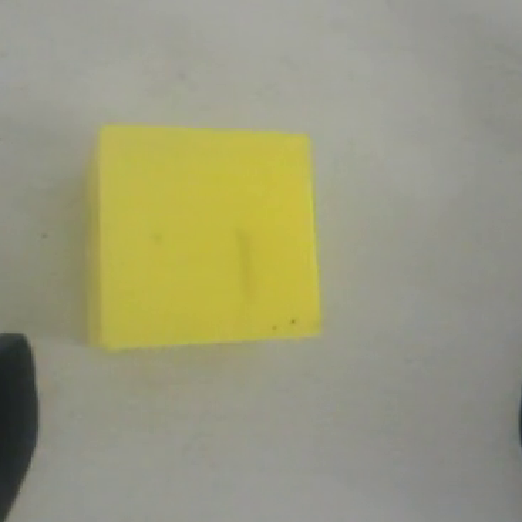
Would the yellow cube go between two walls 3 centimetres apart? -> No
